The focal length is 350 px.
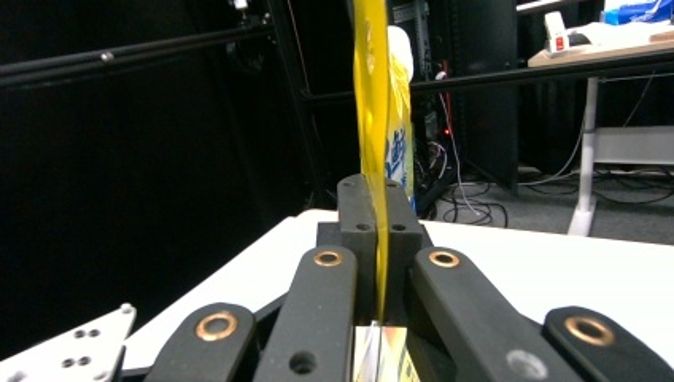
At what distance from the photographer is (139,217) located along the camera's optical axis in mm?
1060

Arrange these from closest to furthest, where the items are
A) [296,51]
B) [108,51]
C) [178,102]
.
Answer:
[108,51]
[178,102]
[296,51]

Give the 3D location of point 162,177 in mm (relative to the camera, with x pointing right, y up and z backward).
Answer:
(-559, 42, -1110)

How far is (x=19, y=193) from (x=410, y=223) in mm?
1108

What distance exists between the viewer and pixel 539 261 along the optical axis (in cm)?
39.6

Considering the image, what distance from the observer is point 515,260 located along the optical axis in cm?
40.9

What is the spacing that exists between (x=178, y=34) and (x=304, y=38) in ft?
1.597

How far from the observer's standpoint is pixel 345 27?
1.277 m

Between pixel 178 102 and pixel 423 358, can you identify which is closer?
pixel 423 358

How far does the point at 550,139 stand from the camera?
5.598 ft

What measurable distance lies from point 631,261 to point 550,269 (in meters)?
0.079

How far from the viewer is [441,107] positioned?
1.928m

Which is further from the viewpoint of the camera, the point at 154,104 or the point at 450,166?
the point at 450,166

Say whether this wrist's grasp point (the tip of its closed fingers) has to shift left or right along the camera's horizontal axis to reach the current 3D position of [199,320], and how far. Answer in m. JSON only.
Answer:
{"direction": "left", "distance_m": 0.032}

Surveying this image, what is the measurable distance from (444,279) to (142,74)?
120.2 centimetres

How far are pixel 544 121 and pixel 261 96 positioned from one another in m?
1.356

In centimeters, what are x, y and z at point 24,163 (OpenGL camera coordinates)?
(-77.3, 6.8, -85.1)

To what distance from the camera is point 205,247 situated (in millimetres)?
1244

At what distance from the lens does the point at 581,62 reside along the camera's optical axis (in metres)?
0.876

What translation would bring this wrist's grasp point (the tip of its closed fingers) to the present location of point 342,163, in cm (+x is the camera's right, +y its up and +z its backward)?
(1.9, 13.0, -145.2)

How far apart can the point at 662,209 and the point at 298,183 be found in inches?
60.71

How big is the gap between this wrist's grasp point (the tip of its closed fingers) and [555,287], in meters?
0.342

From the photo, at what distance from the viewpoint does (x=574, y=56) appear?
0.939 meters

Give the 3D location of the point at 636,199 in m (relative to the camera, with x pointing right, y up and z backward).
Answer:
(1.336, -0.041, -1.526)

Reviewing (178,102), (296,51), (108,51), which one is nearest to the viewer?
(108,51)

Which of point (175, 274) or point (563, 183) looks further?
point (563, 183)

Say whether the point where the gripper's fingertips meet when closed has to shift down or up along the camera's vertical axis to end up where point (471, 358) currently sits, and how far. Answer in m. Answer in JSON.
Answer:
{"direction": "down", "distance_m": 0.018}
